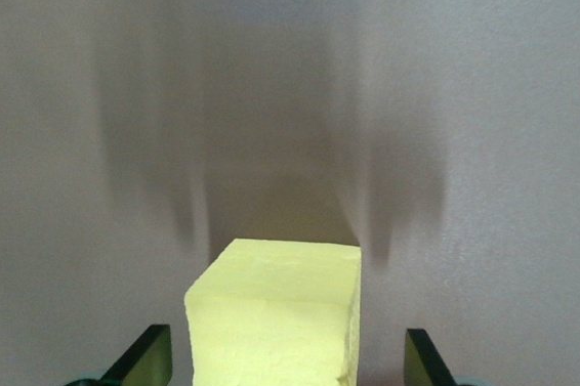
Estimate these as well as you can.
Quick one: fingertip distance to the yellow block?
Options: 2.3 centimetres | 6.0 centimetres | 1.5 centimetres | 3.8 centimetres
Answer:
3.8 centimetres
